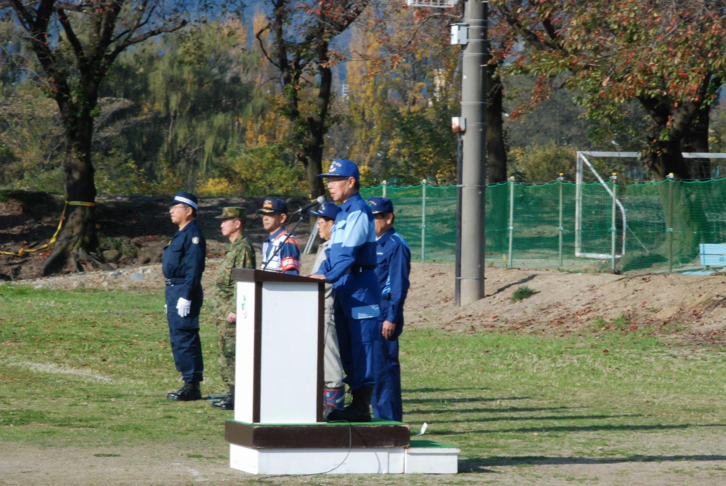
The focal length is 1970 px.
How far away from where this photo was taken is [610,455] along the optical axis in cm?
1468

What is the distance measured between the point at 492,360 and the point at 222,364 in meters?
9.56

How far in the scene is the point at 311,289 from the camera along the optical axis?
12.7 metres

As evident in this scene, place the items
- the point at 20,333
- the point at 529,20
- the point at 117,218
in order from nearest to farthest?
the point at 20,333 → the point at 529,20 → the point at 117,218

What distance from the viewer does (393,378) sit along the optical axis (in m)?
15.6

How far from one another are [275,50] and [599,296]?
98.7 ft

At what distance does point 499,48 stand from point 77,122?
46.6 feet

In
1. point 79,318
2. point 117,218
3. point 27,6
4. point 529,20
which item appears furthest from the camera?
point 117,218

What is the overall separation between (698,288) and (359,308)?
72.5ft

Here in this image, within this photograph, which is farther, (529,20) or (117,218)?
(117,218)

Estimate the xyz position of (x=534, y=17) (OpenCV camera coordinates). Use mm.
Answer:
(3840, -5068, 44189)

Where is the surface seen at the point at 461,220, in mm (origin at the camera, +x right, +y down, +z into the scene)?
(1954, -454, 38867)

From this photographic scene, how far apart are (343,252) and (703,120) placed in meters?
33.8

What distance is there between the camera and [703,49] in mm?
32182

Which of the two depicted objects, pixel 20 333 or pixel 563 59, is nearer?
pixel 20 333

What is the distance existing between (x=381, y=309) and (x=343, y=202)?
1.49 metres

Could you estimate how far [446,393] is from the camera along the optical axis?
849 inches

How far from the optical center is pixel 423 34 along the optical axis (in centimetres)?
5097

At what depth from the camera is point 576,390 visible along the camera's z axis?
22868 millimetres

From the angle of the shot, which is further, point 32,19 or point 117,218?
point 117,218

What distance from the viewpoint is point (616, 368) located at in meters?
26.2

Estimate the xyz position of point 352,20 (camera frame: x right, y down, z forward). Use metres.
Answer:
(-0.32, -6.63, 58.55)

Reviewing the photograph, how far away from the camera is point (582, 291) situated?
37.5 m
